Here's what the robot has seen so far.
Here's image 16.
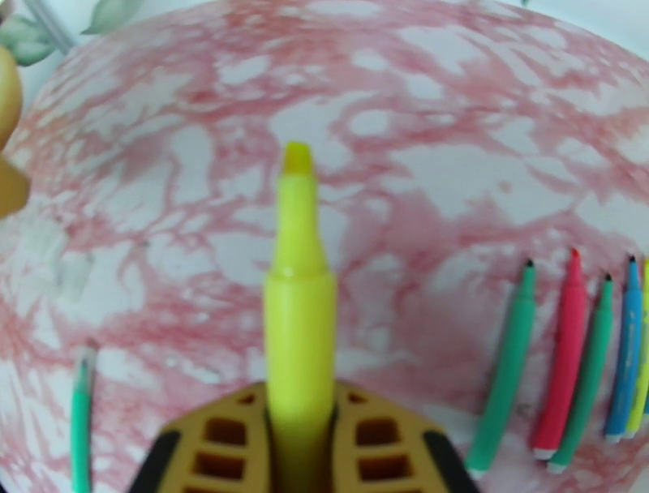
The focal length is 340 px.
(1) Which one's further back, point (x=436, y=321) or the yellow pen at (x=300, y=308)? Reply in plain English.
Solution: Probably point (x=436, y=321).
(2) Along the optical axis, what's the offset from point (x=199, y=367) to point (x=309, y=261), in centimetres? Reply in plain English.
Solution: I'd say -11.4 cm.
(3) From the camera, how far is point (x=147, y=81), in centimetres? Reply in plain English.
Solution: Close to 31.4 cm.
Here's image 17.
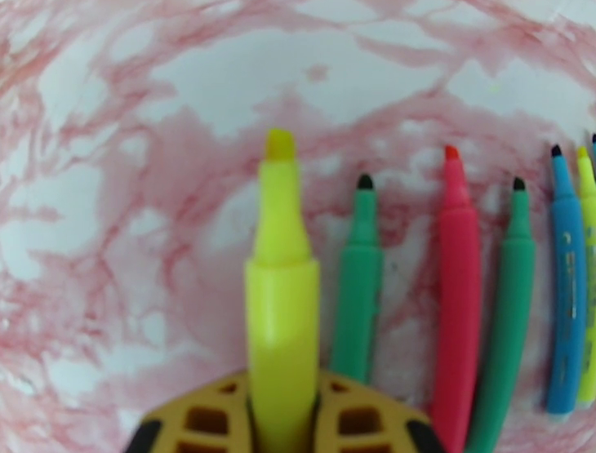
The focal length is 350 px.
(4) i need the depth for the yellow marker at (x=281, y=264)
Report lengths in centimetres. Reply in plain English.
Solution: Its depth is about 6.8 cm.
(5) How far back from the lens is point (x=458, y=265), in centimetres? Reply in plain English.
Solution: About 10.7 cm.
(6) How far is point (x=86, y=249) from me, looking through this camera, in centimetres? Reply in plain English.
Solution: 12.8 cm, roughly.
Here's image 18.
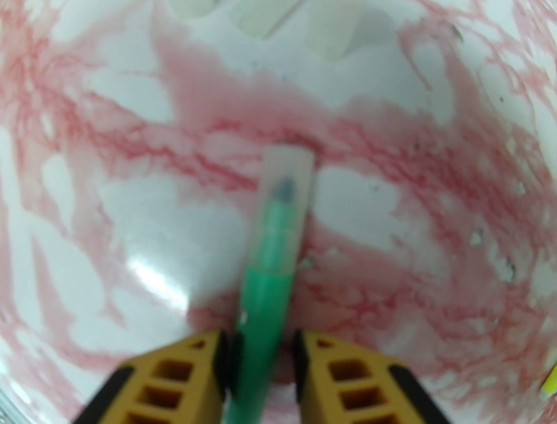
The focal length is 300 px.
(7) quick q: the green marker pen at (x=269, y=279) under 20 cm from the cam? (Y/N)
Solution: Y
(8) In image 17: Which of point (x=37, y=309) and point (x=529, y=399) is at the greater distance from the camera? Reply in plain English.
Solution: I'd go with point (x=37, y=309).
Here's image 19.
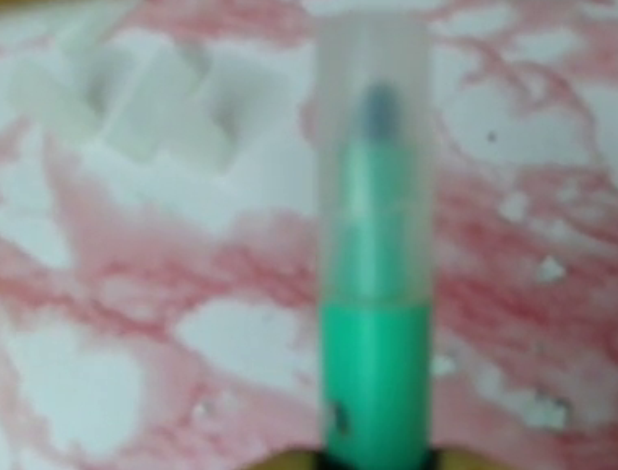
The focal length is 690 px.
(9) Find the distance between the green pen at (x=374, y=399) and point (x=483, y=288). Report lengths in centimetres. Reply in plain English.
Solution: 9.8 cm
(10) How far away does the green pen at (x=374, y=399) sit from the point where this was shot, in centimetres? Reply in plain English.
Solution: It's about 8.2 cm away.
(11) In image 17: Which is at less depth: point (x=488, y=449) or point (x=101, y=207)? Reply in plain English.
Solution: Point (x=488, y=449) is closer.
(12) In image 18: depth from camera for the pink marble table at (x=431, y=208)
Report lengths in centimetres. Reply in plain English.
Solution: Approximately 8.9 cm.
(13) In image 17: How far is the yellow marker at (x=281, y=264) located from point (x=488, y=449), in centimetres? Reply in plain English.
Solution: 11.4 cm or so.
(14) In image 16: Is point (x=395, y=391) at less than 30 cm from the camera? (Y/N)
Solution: Y
